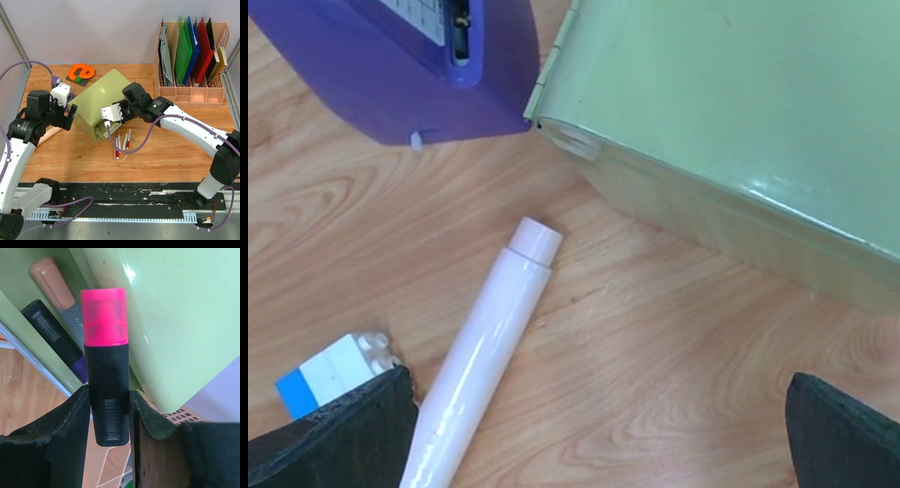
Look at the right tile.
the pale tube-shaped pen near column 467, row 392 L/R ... left
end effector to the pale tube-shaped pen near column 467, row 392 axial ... 0.110 m
